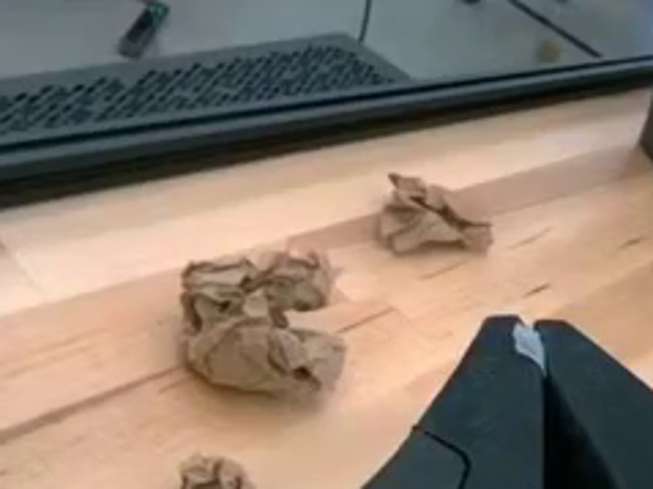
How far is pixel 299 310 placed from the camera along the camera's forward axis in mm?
315

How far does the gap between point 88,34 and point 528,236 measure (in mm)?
1968

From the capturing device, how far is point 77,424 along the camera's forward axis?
0.285 meters

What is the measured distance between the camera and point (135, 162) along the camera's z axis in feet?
1.272

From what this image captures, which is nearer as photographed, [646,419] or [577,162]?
[646,419]

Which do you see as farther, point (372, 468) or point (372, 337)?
point (372, 337)

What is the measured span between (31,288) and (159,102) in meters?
0.544

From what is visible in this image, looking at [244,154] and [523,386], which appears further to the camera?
[244,154]

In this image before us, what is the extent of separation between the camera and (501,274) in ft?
1.325

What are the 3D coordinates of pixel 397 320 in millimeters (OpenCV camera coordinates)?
(30, 31, 359)

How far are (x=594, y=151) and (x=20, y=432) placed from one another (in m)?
0.382

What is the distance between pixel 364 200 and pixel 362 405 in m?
0.132

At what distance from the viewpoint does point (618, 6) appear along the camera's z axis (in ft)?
11.434

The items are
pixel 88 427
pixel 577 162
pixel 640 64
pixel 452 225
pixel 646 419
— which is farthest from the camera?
pixel 640 64

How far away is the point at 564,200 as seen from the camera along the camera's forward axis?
0.477m

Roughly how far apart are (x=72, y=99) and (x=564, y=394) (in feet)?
2.561

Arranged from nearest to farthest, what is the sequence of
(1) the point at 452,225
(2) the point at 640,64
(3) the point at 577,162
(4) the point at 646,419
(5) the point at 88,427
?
1. (4) the point at 646,419
2. (5) the point at 88,427
3. (1) the point at 452,225
4. (3) the point at 577,162
5. (2) the point at 640,64

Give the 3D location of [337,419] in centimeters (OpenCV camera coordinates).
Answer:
(0.5, 6.0, 31.0)

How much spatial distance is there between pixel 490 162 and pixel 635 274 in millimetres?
105

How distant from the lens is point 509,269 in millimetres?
408

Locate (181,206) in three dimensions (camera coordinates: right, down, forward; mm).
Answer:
(-59, -16, 385)

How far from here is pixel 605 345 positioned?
14.91 inches

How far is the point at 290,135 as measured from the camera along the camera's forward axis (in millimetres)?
437
